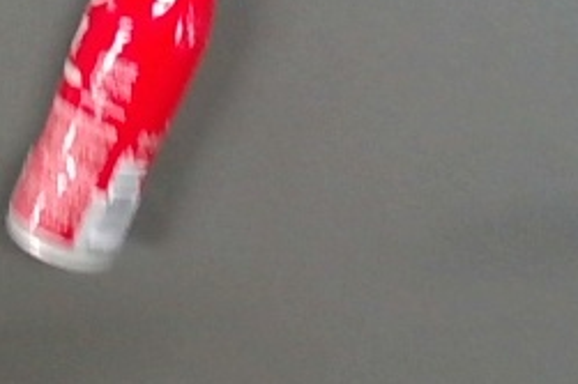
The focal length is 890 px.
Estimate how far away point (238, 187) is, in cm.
42.0
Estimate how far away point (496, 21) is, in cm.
39.9
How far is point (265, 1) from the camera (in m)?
0.395
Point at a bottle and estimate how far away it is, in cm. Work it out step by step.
Pixel: (139, 42)
Edge pixels: (79, 24), (191, 71)
Apparent size = √((191 - 79)² + (71 - 24)²) = 121 px
True size ≈ 5.0 cm
Distance from the camera = focal length × true size / apparent size = 890 × 5.0 / 121 = 36.8 cm
